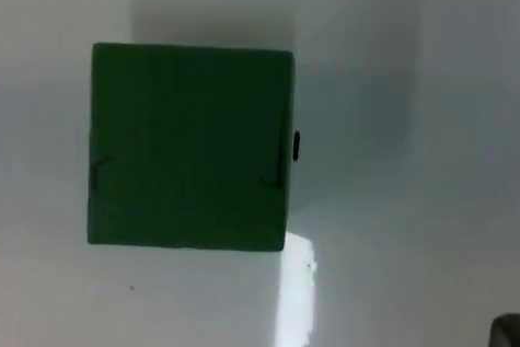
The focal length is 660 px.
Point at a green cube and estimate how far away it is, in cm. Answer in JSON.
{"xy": [191, 146], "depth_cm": 16.7}
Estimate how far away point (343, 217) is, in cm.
21.8
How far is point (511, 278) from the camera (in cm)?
21.8
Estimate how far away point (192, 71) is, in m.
0.167
